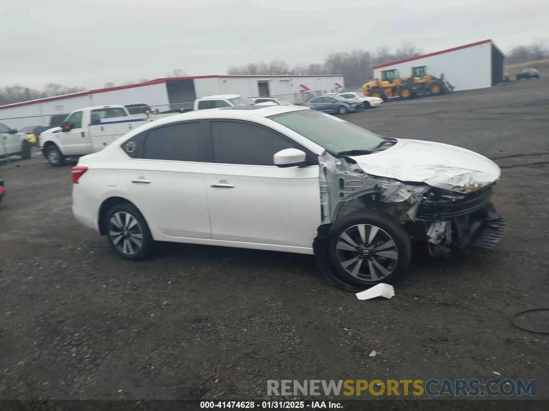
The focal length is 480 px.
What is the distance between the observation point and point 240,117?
16.7 ft

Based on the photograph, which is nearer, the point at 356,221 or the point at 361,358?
the point at 361,358

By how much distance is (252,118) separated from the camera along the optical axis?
5027 mm

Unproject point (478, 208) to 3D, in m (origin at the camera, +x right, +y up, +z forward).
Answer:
(1.91, -0.03, 4.48)

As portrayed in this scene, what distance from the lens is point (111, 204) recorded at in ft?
18.9

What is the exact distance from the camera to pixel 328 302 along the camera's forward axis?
434 cm

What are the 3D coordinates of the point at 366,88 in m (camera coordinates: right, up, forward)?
(7.83, 10.00, 40.78)

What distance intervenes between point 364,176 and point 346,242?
2.06 ft

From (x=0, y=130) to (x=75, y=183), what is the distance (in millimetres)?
15894

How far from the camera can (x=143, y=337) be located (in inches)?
160

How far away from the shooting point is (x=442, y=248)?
4543 mm

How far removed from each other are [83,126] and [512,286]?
1476 centimetres

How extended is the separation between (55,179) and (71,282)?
30.8 ft

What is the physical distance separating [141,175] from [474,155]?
3.66m

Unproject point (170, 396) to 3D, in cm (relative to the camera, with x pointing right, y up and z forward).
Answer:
(-71, -130, 325)

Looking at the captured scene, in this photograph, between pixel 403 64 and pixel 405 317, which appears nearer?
pixel 405 317

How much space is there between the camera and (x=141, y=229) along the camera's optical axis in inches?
219

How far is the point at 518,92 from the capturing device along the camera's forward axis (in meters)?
31.2

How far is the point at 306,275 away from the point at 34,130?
94.0ft

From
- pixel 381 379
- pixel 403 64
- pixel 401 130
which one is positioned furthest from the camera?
pixel 403 64

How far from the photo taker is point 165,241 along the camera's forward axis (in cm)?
549

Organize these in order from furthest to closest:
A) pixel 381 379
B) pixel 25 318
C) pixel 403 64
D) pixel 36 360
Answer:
pixel 403 64, pixel 25 318, pixel 36 360, pixel 381 379
